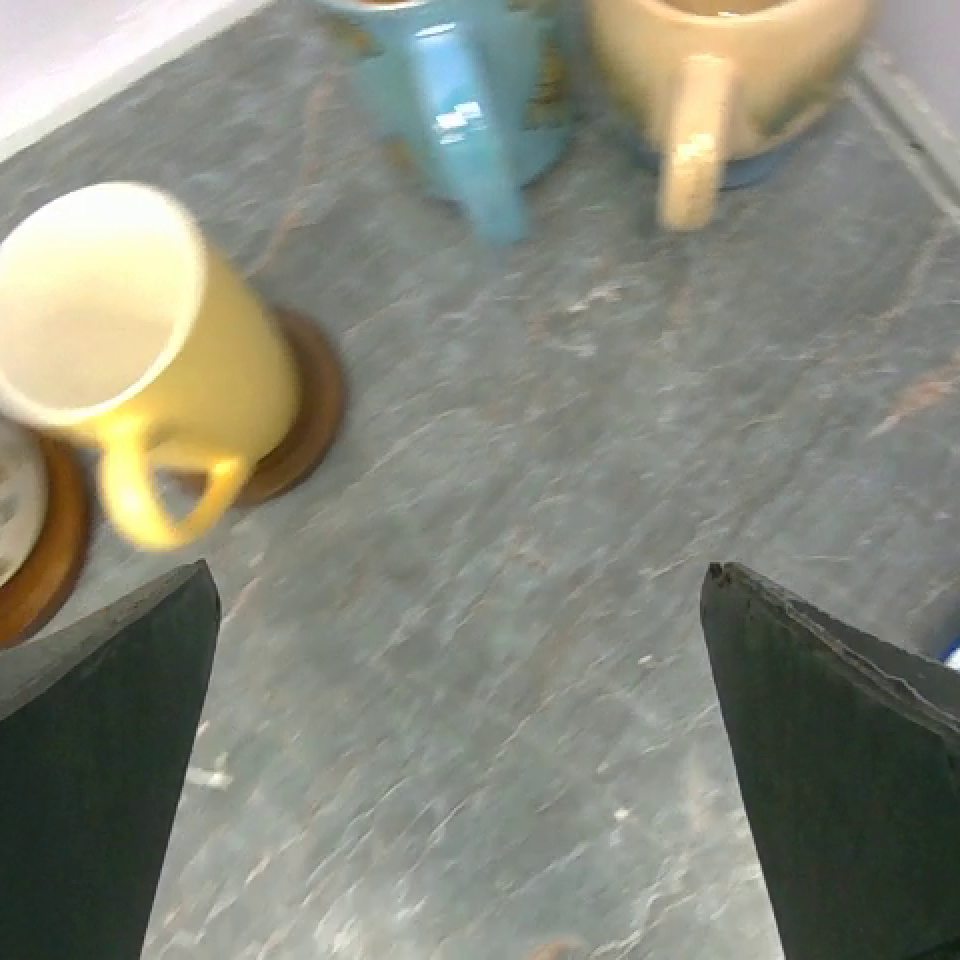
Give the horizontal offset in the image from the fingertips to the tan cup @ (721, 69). right 8.0 centimeters
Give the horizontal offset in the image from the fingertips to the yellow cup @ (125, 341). left 11.1 centimeters
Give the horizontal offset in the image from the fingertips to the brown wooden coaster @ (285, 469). left 7.2 centimeters
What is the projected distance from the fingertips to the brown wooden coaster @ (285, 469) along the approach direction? 14.4 centimeters
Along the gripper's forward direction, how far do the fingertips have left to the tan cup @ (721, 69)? 18.6 centimeters
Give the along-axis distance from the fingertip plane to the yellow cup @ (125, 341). 13.4 centimeters
